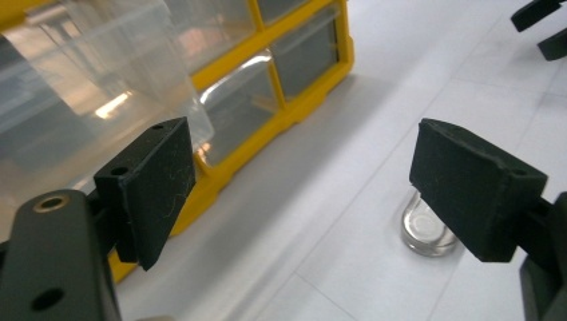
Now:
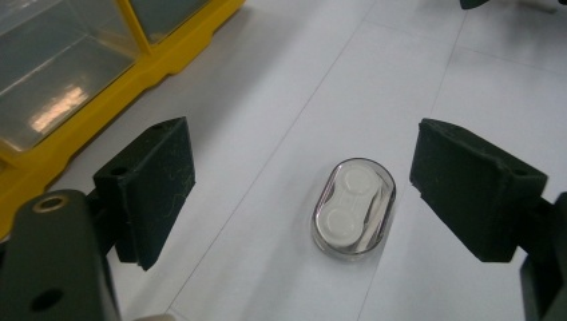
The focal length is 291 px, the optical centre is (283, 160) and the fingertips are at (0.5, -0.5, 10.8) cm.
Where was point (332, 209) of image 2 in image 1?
[418, 215]
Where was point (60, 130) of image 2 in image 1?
[230, 156]
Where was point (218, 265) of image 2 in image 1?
[329, 249]
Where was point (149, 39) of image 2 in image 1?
[285, 99]
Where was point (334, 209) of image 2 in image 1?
[420, 215]
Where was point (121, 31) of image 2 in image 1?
[267, 95]
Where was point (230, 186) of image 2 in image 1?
[337, 198]
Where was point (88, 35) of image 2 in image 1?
[246, 99]
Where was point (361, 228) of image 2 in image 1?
[442, 229]
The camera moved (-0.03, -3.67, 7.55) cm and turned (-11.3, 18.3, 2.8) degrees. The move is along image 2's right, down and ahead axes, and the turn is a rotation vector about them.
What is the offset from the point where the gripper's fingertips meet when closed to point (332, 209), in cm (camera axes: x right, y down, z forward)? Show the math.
Match in image 1: (418, 215)
Lens distortion: small
Corrected for the turn = (418, 215) rotated by (11.3, -18.3, -2.8) degrees = (316, 151)
Disparity in y = 151 − 209 = -58 px
Pixels from centre = 151 − 160 = -9 px
Depth = (focal length × move down − pixels from centre × move ahead) ÷ disparity = (291 × (-3.67) − (-9) × 7.55) ÷ (-58) = (-1067.97 − (-67.95)) ÷ (-58) = -1000.02 ÷ (-58) = 17.2 cm
Right of the camera = (x − centre x) × depth ÷ focal length = (332 − 283) × 17.2 ÷ 291 = 2.9 cm
Down from the camera = (y − centre y) × depth ÷ focal length = (209 − 160) × 17.2 ÷ 291 = 2.9 cm
Offset = (right, down, depth) − fingertips = (2.9, 2.9, 17.2) − (0.5, -0.5, 10.8) = (2.4, 3.4, 6.4) cm
Between the fingers? no
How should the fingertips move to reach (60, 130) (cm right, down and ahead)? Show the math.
Match in image 1: (230, 156)
Lens distortion: small
Corrected for the turn = (230, 156) rotated by (11.3, -18.3, -2.8) degrees = (120, 99)
Disparity in x = 120 − 60 = 60 px
Pixels from centre = 120 − 283 = -163 px
Depth = (focal length × move right − pixels from centre × move ahead) ÷ disparity = (291 × (-0.03) − (-163) × 7.55) ÷ 60 = (-8.73 − (-1230.65)) ÷ 60 = 1221.92 ÷ 60 = 20.4 cm
Right of the camera = (x − centre x) × depth ÷ focal length = (60 − 283) × 20.4 ÷ 291 = -15.6 cm
Down from the camera = (y − centre y) × depth ÷ focal length = (130 − 160) × 20.4 ÷ 291 = -2.1 cm
Offset = (right, down, depth) − fingertips = (-15.6, -2.1, 20.4) − (0.5, -0.5, 10.8) = (-16.1, -1.6, 9.6) cm
Between the fingers? no
